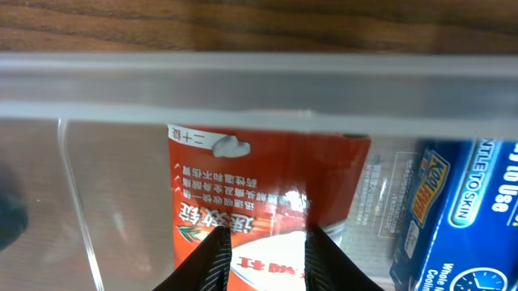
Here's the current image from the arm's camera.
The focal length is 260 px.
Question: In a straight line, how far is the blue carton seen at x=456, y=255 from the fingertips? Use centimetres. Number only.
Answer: 7.8

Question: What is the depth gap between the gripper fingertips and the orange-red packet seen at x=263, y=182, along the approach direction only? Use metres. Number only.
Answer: 0.005

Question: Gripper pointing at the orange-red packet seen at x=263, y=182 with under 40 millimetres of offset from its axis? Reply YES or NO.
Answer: YES

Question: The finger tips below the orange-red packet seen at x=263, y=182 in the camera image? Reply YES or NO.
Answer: YES

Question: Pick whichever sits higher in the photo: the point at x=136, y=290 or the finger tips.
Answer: the finger tips

